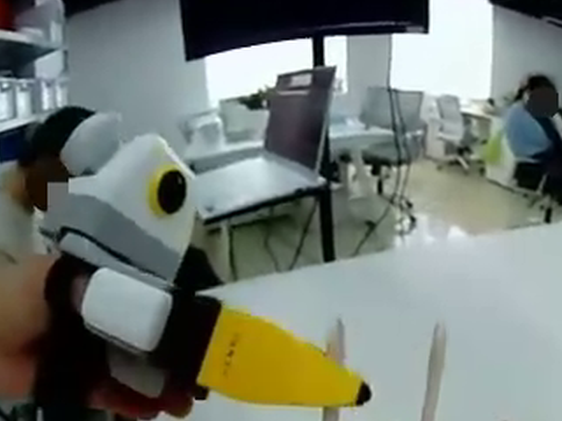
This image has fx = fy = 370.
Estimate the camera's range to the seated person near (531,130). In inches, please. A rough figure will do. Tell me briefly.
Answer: The z-distance from the camera to the seated person near (531,130) is 77 inches.
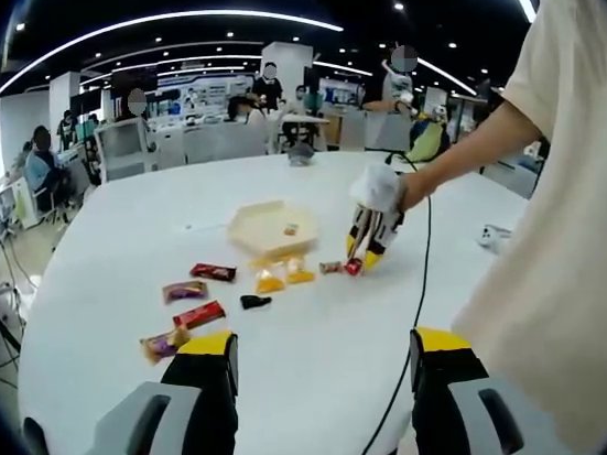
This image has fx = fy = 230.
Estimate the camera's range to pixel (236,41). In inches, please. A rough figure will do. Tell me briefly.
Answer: The z-distance from the camera to pixel (236,41) is 162 inches.
